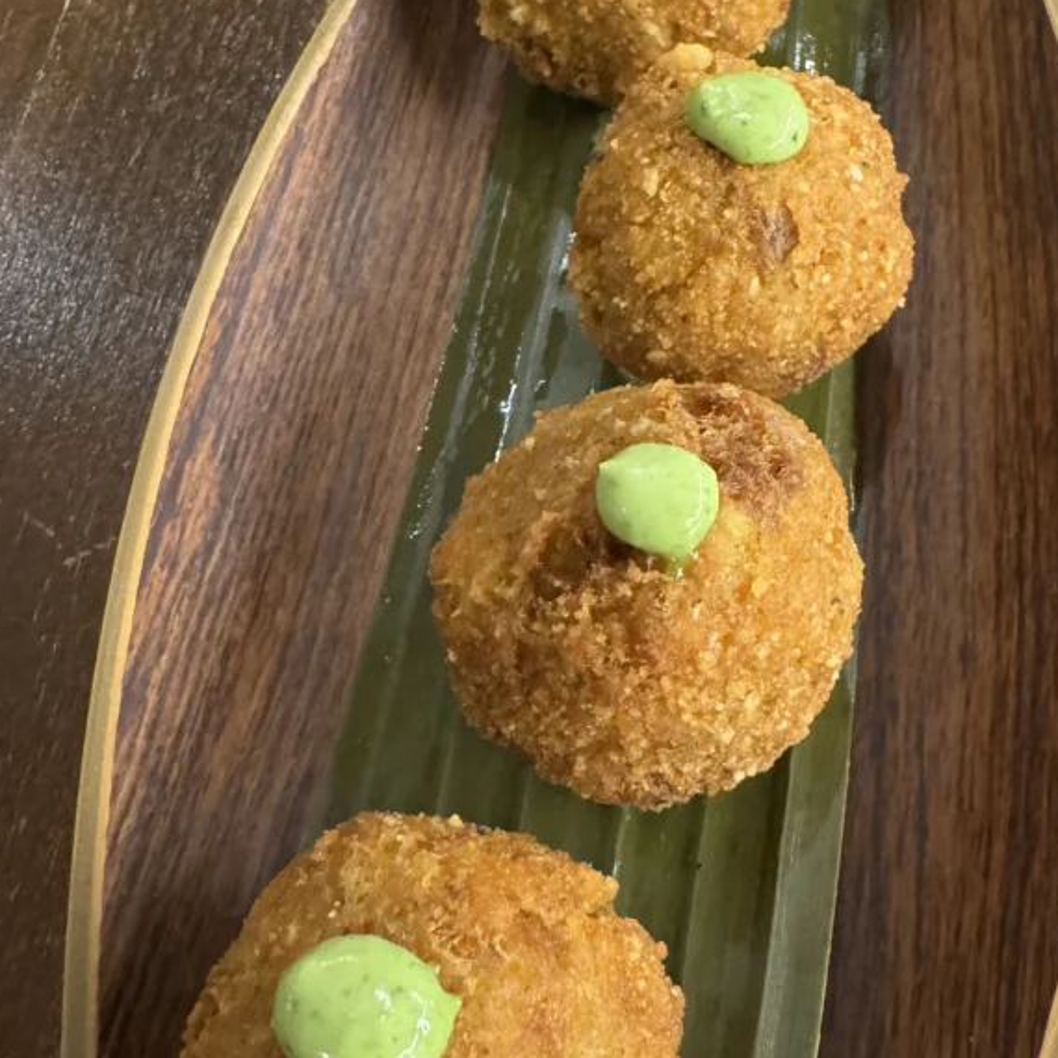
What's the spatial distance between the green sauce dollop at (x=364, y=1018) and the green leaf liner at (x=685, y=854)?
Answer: About 5.1 cm, straight-line.
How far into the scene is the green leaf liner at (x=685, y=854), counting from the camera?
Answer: Approximately 19.7 cm.
